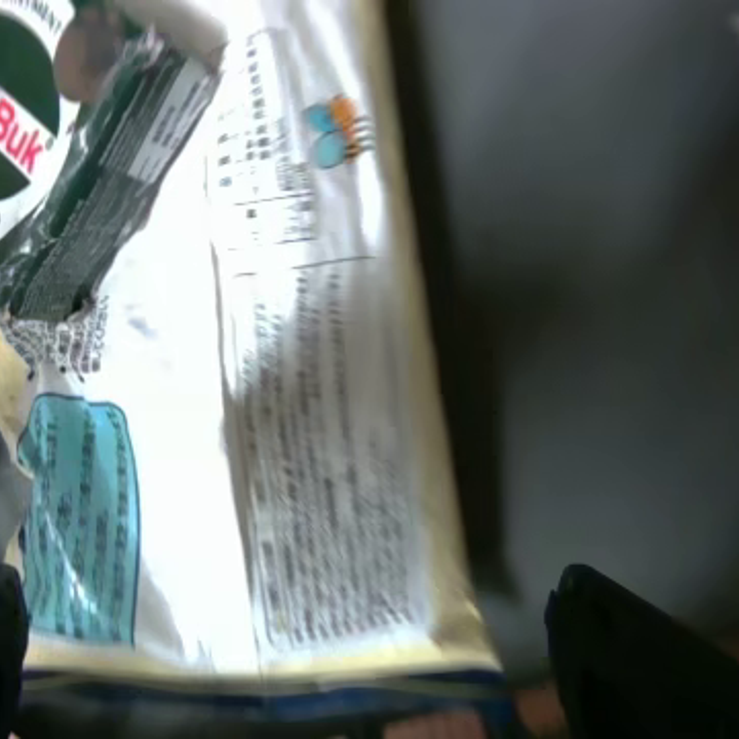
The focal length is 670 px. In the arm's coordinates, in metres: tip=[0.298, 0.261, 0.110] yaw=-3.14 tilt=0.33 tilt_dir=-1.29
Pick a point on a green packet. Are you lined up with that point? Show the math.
Green packet: at (37, 101)
Where the gripper would land: (299, 495)
Gap right in the image: about -0.049 m
Gap up in the image: about 0.079 m
Image right, in the arm's axes = (cos(yaw), sin(yaw)) = (cos(-3.14), sin(-3.14)) = (-1.000, -0.002)
Image up, in the arm's axes = (-sin(yaw), cos(yaw)) = (0.002, -1.000)
Move = gap right * image right + gap up * image up = -0.049 * (-1.000, -0.002) + 0.079 * (0.002, -1.000) = (0.049, -0.079) m
New position = tip + move = (0.298, 0.261) + (0.049, -0.079) = (0.347, 0.182) m
Length of the move = sqrt(0.049^2 + (-0.079)^2) = 0.093 m
Lined up (within 0.02 m)? 0.093 >= 0.02, so no
